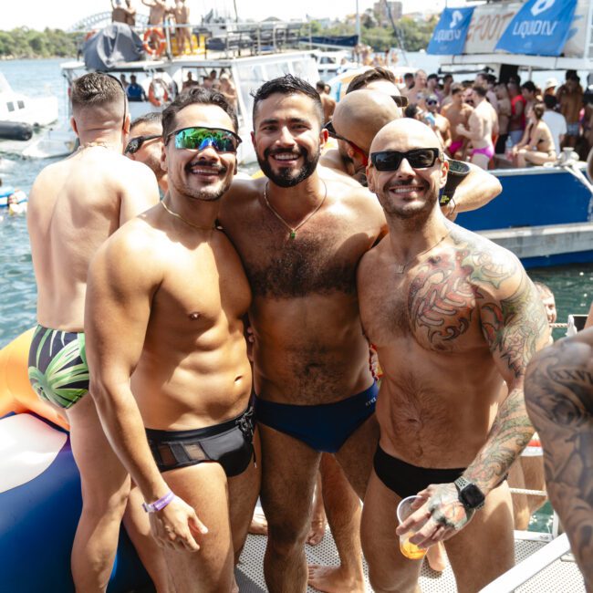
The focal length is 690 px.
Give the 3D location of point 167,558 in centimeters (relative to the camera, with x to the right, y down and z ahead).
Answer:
(-47, 96, 253)

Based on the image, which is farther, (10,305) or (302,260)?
(10,305)

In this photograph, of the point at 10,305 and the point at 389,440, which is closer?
the point at 389,440

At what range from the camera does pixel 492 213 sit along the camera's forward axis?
34.2ft

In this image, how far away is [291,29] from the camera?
74.7ft

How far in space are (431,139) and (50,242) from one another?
1617 mm

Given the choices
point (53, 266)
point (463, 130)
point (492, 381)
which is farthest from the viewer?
point (463, 130)

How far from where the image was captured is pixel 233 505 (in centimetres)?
260

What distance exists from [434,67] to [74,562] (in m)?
59.5

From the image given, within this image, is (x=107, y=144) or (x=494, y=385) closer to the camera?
(x=494, y=385)

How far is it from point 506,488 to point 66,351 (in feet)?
5.79

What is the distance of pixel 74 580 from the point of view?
9.82ft

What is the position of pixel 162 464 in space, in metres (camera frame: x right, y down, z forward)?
(-0.47, 0.59, 2.45)

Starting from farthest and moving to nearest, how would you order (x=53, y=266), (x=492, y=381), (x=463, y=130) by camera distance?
(x=463, y=130)
(x=53, y=266)
(x=492, y=381)

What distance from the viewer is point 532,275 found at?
1103cm

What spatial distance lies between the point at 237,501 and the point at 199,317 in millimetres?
733

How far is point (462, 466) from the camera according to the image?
2396 mm

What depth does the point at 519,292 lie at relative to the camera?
2.20 m

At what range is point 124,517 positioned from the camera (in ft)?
10.2

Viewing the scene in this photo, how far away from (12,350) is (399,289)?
2.13 m

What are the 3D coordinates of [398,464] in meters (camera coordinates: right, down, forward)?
(0.36, 0.60, 2.47)

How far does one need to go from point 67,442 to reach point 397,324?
178cm

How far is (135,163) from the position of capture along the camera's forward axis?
2967mm
